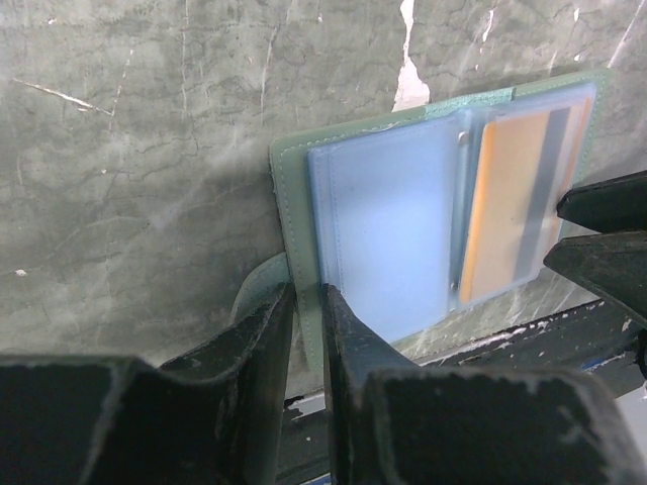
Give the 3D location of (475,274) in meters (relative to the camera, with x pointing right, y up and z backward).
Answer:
(0.073, -0.014, -0.187)

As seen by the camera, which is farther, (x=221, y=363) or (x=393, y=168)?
(x=393, y=168)

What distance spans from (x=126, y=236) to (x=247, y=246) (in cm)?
3.8

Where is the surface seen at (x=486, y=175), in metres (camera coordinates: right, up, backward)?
(0.068, 0.029, -0.163)

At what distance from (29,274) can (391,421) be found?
0.122 meters

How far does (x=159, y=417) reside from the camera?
3.6 centimetres

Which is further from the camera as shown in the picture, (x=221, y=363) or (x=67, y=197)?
(x=67, y=197)

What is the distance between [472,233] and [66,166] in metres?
0.153

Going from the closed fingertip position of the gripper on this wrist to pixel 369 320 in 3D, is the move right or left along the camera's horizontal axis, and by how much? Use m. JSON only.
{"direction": "right", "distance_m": 0.019}

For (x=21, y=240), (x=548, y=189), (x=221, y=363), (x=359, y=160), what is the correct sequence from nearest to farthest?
(x=221, y=363)
(x=21, y=240)
(x=359, y=160)
(x=548, y=189)

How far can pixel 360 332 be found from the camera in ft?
0.315

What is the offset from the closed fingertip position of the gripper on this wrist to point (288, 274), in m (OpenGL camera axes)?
(-0.014, 0.008, -0.001)

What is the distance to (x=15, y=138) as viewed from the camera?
99 mm

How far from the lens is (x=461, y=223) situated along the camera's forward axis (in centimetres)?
16.9

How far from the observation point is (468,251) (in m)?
0.178

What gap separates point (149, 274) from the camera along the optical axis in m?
0.128

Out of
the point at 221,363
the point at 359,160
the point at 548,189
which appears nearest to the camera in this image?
the point at 221,363

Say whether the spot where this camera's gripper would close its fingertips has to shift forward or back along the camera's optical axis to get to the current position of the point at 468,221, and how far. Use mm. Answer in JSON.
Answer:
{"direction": "forward", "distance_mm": 21}

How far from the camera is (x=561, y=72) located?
0.172m

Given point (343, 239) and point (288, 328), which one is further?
point (343, 239)

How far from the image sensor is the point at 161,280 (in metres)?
0.131

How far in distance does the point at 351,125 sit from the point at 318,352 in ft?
0.314

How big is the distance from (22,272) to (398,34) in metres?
0.138

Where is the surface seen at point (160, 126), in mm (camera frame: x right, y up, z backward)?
(-46, 34, -112)

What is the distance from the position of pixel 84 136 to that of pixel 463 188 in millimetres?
134

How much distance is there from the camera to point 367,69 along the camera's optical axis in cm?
13.3

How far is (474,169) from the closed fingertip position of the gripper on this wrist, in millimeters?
79
